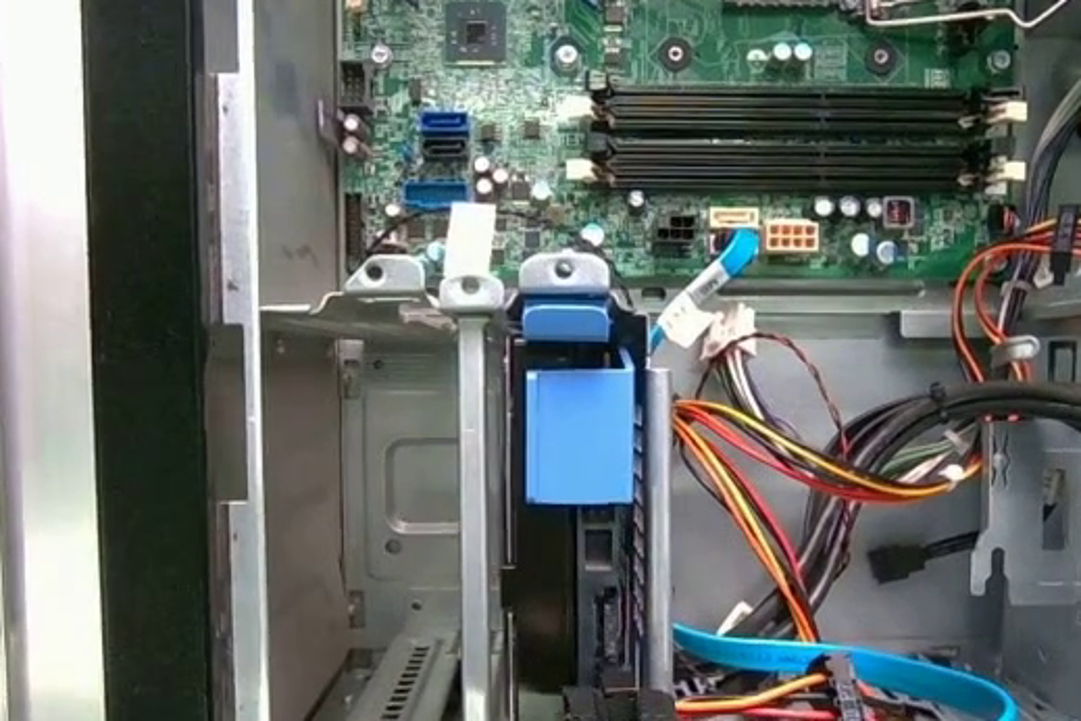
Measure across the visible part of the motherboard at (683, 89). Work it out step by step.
Physical size ≈ 23.6 cm
Edges: (340, 89), (1009, 89)
Apparent size = 1009 − 340 = 669 px
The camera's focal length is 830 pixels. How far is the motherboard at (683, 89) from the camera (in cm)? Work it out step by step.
Depth = focal length × physical size ÷ apparent size = 830 × 23.6 ÷ 669 = 29.3 cm
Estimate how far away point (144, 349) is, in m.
0.140
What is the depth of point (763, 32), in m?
0.294
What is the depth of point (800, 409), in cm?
31.2
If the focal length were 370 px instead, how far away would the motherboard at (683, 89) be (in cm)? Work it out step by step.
Depth = focal length × physical size ÷ apparent size = 370 × 23.6 ÷ 669 = 13.1 cm
